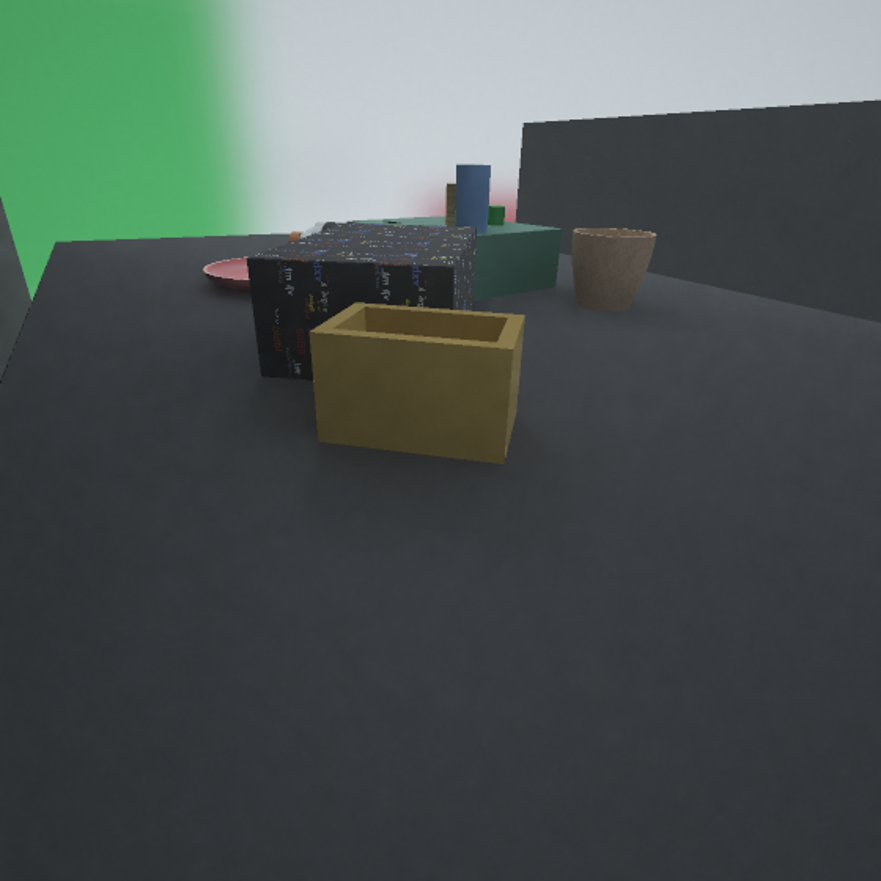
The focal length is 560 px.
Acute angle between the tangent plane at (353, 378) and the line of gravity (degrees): 0°
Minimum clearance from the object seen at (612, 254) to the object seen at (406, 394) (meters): 0.29 m
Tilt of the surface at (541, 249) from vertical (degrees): 0°
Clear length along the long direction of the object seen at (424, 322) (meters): 0.08 m
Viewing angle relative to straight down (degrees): 64°
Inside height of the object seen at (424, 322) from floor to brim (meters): 0.05 m
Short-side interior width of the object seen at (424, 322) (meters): 0.05 m
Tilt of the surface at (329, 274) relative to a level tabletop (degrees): 90°
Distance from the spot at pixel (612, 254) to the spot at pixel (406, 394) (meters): 0.37 m
